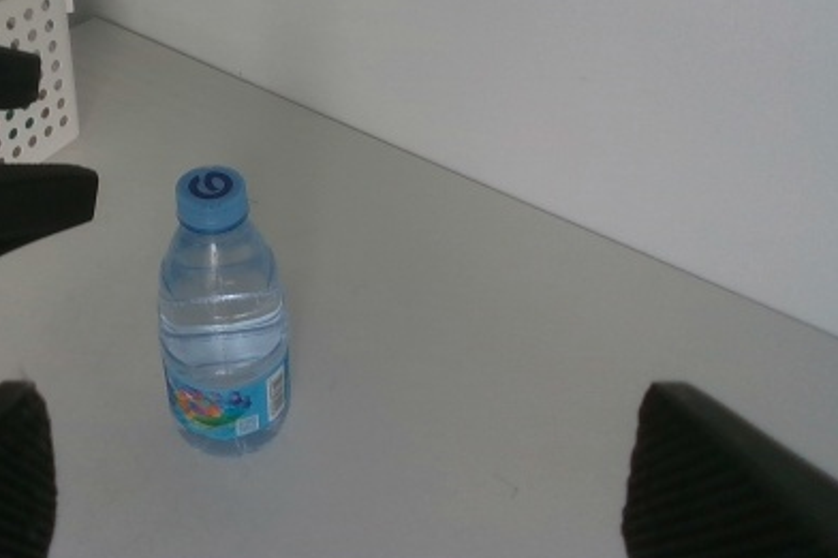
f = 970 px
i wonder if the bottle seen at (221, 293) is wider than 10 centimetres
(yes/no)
No
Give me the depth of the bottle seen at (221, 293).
44.0 centimetres
